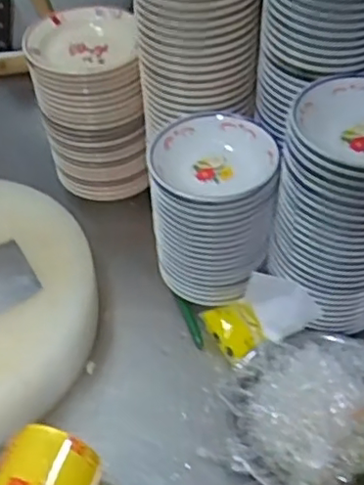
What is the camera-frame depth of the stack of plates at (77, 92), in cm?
85.7
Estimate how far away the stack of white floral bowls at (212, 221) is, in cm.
72.6
